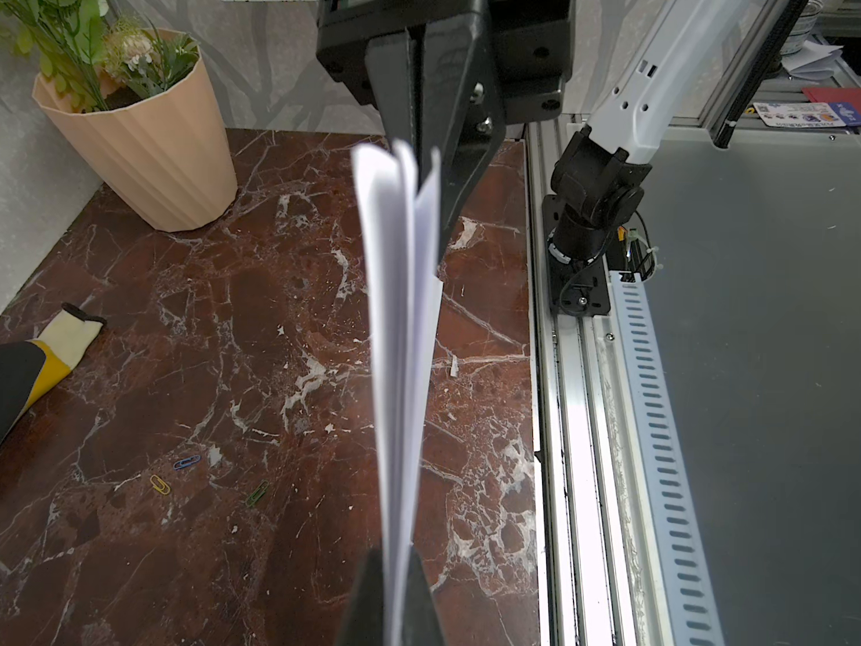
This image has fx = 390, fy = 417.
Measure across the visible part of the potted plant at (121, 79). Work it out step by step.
Physical size ≈ 18.3 cm
Edge pixels: (61, 131), (178, 32)
Apparent size = √((178 - 61)² + (131 - 32)²) = 153 px
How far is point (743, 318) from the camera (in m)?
0.468
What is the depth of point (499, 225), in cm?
57.0
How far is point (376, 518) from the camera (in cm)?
37.9
